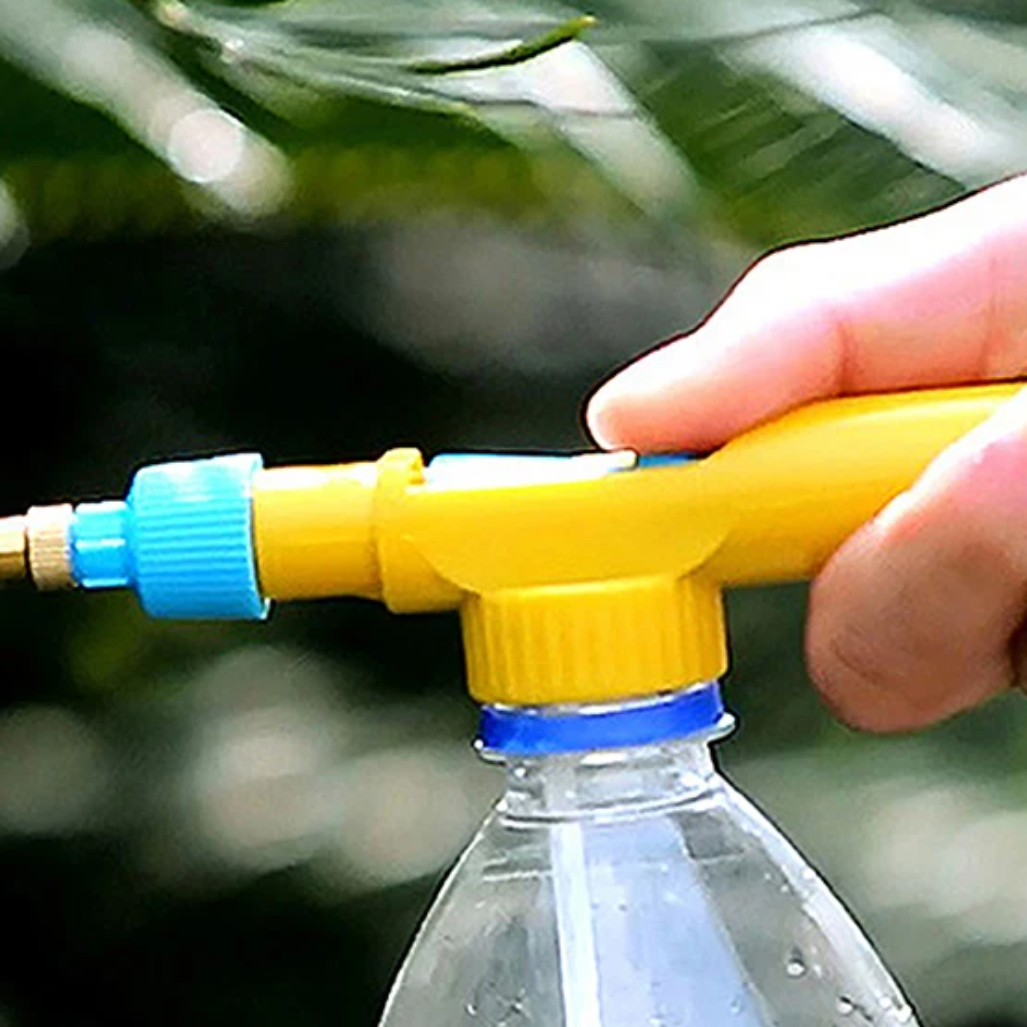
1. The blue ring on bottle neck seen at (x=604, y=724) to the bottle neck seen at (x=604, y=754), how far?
approximately 9 mm
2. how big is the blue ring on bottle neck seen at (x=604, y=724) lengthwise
approximately 30 mm
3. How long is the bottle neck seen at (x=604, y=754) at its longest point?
approximately 31 mm
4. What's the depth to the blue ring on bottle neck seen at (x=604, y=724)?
approximately 502 mm
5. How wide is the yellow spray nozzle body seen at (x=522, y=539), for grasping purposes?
approximately 30 mm
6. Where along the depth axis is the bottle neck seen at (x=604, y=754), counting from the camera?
approximately 510 mm
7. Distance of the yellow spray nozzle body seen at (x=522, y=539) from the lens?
approximately 498 mm
